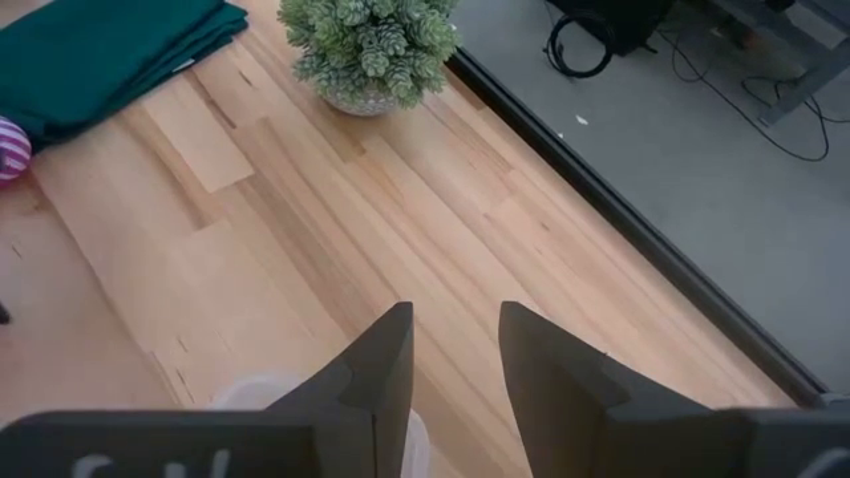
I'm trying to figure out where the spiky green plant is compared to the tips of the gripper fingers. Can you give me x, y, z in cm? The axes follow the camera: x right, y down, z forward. (-4.3, -16.7, 21.3)
